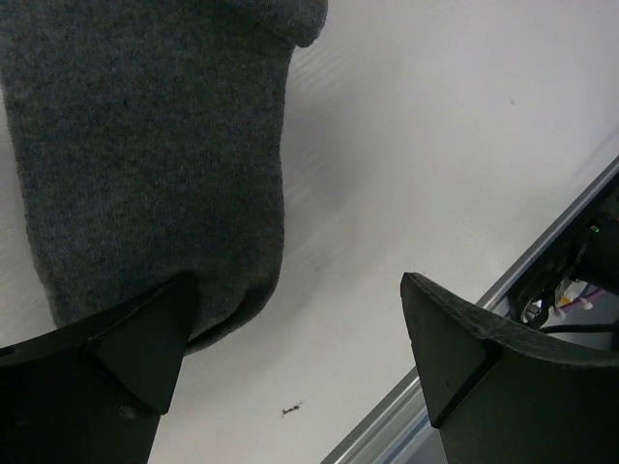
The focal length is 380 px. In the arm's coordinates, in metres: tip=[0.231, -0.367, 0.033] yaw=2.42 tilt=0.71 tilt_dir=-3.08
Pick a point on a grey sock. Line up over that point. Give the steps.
Grey sock: pixel (145, 105)
Spot straight below the gripper: (278, 262)
Error right in the image ≈ -0.043 m
Error up in the image ≈ 0.066 m
Image right, in the arm's axes = (cos(yaw), sin(yaw)) = (cos(2.42), sin(2.42)) = (-0.751, 0.661)
Image up, in the arm's axes = (-sin(yaw), cos(yaw)) = (-0.661, -0.751)
Move = error right · image right + error up · image up = -0.043 · (-0.751, 0.661) + 0.066 · (-0.661, -0.751) = (-0.011, -0.078) m
Target = tip + move = (0.231, -0.367) + (-0.011, -0.078) = (0.220, -0.445) m
Length of the move = √((-0.011)² + (-0.078)²) = 0.079 m
Lined up already (within 0.02 m)? 0.079 ≥ 0.02, so no
